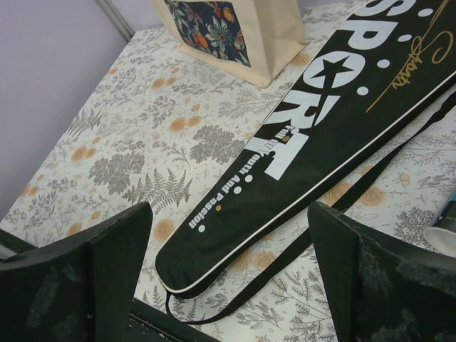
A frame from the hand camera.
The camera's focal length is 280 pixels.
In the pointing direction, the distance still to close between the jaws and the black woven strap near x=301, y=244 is 9.2 cm.
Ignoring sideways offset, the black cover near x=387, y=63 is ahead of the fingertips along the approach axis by 33.6 cm.
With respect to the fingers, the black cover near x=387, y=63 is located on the right.
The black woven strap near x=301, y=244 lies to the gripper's right.
